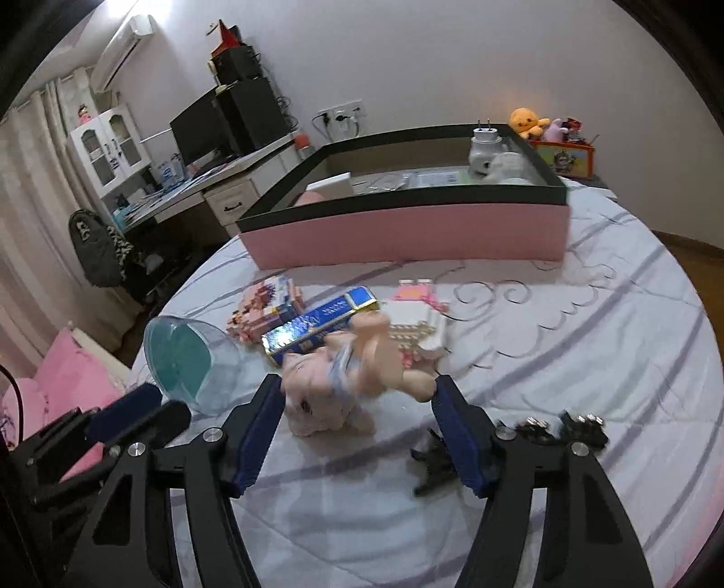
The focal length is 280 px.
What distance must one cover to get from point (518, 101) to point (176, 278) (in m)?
2.223

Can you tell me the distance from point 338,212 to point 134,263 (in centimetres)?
174.5

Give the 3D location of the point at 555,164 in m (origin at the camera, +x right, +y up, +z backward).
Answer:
(0.799, 0.583, -0.787)

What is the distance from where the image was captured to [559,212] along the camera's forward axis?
136mm

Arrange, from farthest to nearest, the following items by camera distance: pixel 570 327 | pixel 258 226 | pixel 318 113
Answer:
pixel 318 113 → pixel 258 226 → pixel 570 327

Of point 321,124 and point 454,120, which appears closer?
point 454,120

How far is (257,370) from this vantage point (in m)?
0.169

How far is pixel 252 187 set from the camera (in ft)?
3.196

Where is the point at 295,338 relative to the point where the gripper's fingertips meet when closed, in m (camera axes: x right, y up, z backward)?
(-0.038, 0.019, -0.037)

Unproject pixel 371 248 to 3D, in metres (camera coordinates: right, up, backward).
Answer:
(0.012, 0.046, -0.208)

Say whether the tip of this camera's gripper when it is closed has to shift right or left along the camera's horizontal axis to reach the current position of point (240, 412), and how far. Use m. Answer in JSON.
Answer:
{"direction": "left", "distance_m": 0.040}

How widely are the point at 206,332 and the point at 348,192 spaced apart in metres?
0.195

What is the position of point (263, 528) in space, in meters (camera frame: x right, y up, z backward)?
(-0.044, -0.103, -0.096)

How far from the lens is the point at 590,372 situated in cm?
10.1

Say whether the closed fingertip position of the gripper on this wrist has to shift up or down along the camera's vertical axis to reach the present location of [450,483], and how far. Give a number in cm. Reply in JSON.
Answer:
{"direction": "down", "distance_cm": 3.5}

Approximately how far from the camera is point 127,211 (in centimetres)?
151.4

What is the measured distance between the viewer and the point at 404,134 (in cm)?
31.9

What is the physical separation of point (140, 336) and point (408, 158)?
85.69 inches

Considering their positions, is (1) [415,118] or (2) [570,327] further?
(1) [415,118]

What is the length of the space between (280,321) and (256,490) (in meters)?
0.106

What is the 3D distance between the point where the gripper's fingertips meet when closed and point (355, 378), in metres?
0.027

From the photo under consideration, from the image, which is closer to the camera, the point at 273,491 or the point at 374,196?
the point at 273,491

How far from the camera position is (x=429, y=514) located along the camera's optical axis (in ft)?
0.287

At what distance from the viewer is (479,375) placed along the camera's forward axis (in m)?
0.125

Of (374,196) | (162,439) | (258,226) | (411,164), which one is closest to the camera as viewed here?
(162,439)

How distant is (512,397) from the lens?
11.1 centimetres

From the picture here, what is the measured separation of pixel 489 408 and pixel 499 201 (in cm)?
12.3
